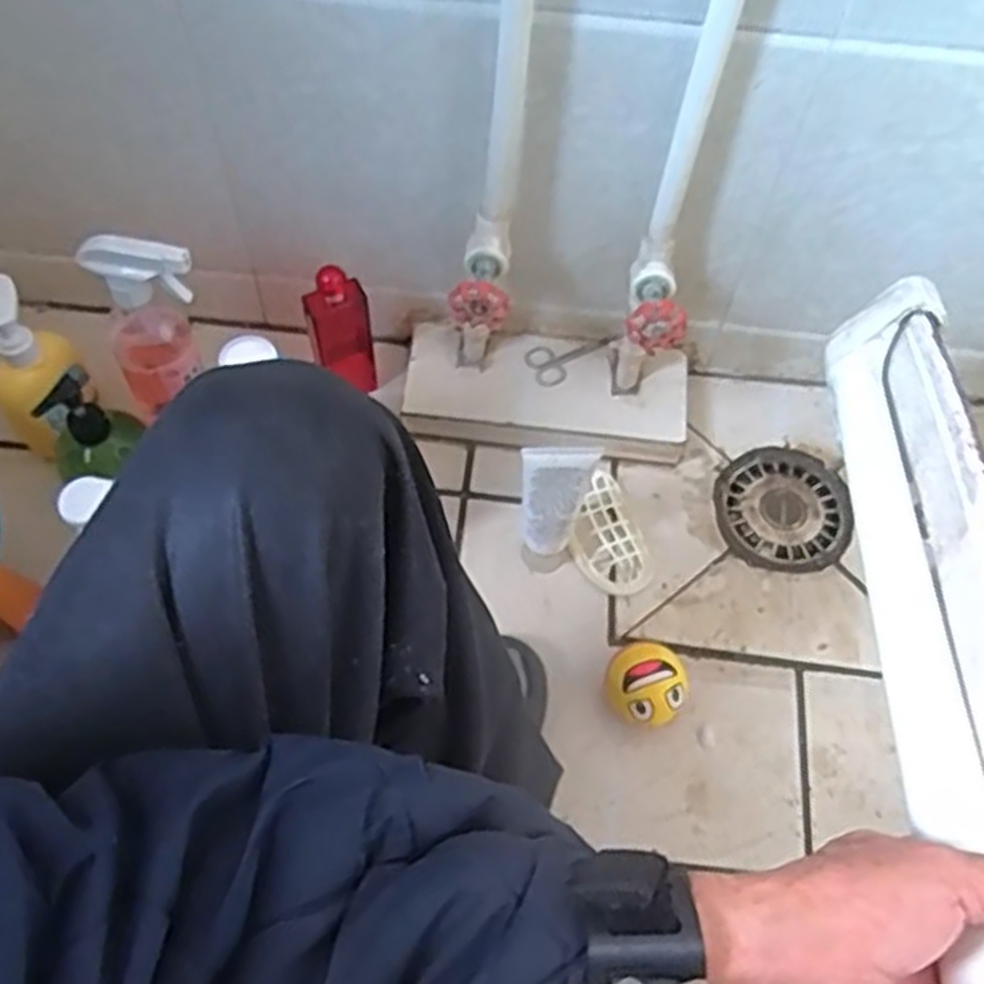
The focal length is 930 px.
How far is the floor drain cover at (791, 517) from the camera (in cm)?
88.6
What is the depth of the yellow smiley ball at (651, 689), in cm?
75.2
